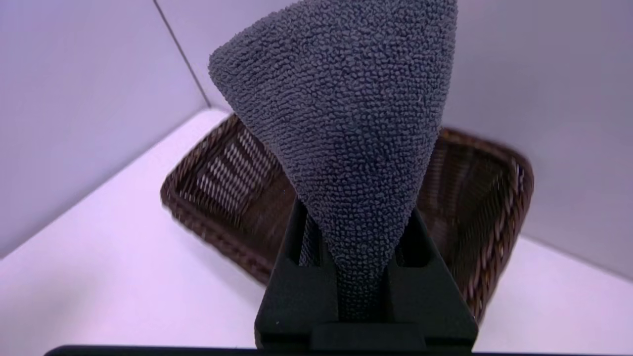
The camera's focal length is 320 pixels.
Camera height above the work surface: 311 millimetres
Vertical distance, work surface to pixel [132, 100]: 74 millimetres
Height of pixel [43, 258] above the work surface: 0 millimetres
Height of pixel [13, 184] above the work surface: 64 millimetres
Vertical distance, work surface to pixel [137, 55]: 125 millimetres
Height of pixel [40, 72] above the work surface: 162 millimetres
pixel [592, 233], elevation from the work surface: 44 millimetres
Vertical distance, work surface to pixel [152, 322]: 0 millimetres
